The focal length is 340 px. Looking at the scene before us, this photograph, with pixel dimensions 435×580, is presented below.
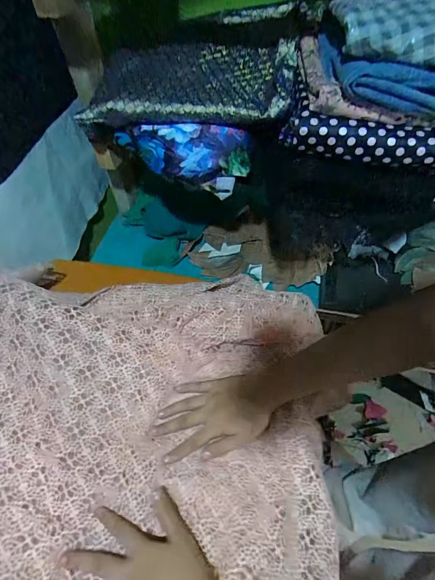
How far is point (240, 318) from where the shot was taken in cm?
47.9

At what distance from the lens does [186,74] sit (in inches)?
20.41

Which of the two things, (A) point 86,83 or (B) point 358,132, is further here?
(A) point 86,83

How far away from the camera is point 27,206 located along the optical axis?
0.635 metres

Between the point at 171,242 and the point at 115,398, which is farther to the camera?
the point at 171,242

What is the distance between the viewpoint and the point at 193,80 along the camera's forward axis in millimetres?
508

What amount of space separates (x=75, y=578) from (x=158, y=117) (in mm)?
581

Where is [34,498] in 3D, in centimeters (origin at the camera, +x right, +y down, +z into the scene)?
(-20.2, 22.9, 37.7)

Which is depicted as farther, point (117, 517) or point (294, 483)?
point (294, 483)

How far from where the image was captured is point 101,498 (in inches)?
15.19

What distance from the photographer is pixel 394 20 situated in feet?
1.202

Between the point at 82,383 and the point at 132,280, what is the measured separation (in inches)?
10.13

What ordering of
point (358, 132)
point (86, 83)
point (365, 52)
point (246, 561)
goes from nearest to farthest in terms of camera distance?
1. point (246, 561)
2. point (365, 52)
3. point (358, 132)
4. point (86, 83)

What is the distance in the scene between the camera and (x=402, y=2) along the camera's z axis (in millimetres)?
378

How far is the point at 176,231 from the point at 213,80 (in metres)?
0.336

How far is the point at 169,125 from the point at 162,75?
0.078 metres

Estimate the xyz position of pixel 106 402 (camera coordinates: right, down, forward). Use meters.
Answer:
(-0.136, 0.137, 0.419)

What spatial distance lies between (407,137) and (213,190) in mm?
283

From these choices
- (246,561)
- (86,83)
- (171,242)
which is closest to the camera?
(246,561)

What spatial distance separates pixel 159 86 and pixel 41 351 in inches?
16.55

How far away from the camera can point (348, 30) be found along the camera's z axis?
0.365m

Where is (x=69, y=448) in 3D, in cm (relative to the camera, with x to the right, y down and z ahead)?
(-16.6, 17.9, 38.6)

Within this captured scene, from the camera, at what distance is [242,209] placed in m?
0.833
